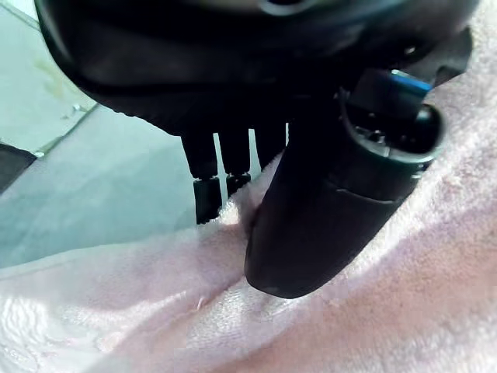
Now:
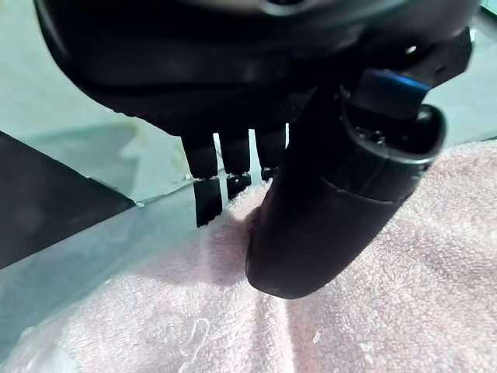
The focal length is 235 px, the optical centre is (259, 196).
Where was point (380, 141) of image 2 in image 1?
on the gripper
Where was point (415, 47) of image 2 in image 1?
on the gripper
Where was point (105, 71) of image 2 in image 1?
on the gripper
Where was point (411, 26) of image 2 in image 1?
on the gripper
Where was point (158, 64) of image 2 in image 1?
on the gripper
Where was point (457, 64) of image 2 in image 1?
on the gripper
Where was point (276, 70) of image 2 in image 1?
on the gripper
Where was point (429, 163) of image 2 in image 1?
on the gripper
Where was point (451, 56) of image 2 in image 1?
on the gripper
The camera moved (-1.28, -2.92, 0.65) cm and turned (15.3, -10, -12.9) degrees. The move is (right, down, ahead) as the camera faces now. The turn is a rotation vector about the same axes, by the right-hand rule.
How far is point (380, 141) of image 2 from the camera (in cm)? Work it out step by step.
Match in image 1: it moves with the camera, so can't triangulate
Estimated depth ≈ 4.7 cm
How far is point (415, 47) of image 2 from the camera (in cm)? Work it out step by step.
Match in image 1: it moves with the camera, so can't triangulate
Estimated depth ≈ 4.6 cm
